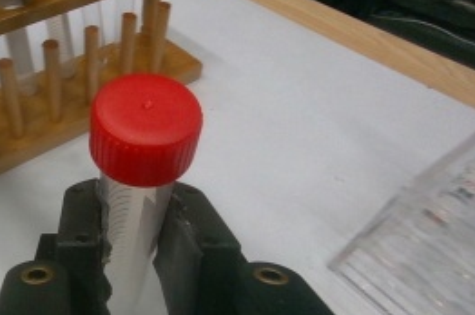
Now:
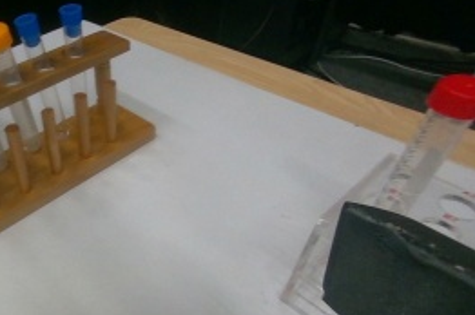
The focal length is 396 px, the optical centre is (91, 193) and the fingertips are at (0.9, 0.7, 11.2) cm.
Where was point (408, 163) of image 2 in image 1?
out of view
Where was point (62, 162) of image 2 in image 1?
[98, 92]
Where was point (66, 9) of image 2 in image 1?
out of view
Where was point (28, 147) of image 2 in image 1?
[62, 72]
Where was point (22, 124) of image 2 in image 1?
[61, 42]
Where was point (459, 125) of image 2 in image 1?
out of view
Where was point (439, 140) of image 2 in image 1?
out of view
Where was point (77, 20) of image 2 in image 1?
out of view
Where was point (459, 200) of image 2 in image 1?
out of view
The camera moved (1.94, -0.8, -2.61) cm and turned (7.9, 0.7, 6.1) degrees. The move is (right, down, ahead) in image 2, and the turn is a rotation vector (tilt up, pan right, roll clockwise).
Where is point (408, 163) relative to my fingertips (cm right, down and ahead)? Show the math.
Same point in image 1: out of view, so can't triangulate
Depth by eye ≈ 20.0 cm
Right of the camera ≈ 16.2 cm
Down from the camera ≈ -1.5 cm
From the fingertips = (right, down, depth) - fingertips = (16.2, -1.5, 20.0) - (0.9, 0.7, 11.2) = (15.3, -2.2, 8.8) cm
Between the fingers? no
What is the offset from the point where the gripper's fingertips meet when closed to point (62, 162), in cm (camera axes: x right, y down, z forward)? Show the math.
Same point in image 1: (98, 92)
Lens distortion: small
Corrected for the turn = (98, 92) rotated by (-7.9, -0.7, -6.1) degrees = (85, 149)
Disparity in x = 85 - 62 = 23 px
Pixels from centre = 85 - 91 = -6 px
Depth = (focal length · move right - pixels from centre · move ahead) / disparity = (396 · 1.94 - (-6) · (-2.61)) / 23 = (768.24 - 15.66) / 23 = 752.58 / 23 = 32.7 cm
Right of the camera = (x - centre x) · depth / focal length = (62 - 91) · 32.7 / 396 = -2.4 cm
Down from the camera = (y - centre y) · depth / focal length = (162 - 193) · 32.7 / 396 = -2.6 cm
From the fingertips = (right, down, depth) - fingertips = (-2.4, -2.6, 32.7) - (0.9, 0.7, 11.2) = (-3.3, -3.3, 21.5) cm
Between the fingers? no
